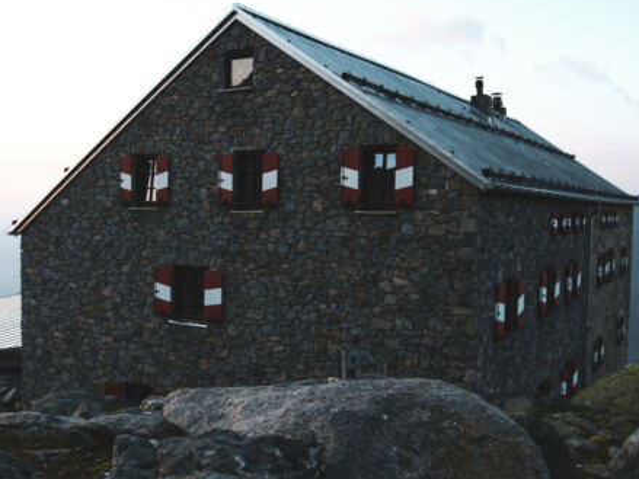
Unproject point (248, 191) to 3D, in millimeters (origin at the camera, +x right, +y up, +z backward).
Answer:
(-1434, 966, -12584)

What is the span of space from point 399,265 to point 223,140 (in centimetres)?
438

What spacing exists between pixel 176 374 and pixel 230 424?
893 cm

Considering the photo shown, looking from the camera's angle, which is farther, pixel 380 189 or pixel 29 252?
pixel 29 252

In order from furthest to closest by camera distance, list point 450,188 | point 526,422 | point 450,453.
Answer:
point 450,188 > point 526,422 > point 450,453

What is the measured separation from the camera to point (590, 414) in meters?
10.7

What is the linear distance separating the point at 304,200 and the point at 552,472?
7450 millimetres

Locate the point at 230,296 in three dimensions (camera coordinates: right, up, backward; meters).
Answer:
(-1.78, -1.13, -12.58)

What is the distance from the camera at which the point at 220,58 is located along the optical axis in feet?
41.7

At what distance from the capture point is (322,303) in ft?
38.6

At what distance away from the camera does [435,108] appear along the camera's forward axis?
51.6 ft

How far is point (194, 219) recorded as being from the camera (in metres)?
13.0

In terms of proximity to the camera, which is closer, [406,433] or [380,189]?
[406,433]

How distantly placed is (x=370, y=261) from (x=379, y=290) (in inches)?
21.1

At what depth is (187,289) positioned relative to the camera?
13.3 meters

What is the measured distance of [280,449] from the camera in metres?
3.95

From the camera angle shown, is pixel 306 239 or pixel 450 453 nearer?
pixel 450 453

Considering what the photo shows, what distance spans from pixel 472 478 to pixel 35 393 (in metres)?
13.2

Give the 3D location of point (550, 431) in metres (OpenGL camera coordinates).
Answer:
(1.96, -1.63, -5.62)

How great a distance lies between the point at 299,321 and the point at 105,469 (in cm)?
771

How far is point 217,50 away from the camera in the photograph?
12705 millimetres

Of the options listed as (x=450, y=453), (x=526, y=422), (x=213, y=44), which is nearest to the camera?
(x=450, y=453)

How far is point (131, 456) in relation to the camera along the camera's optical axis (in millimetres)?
3933
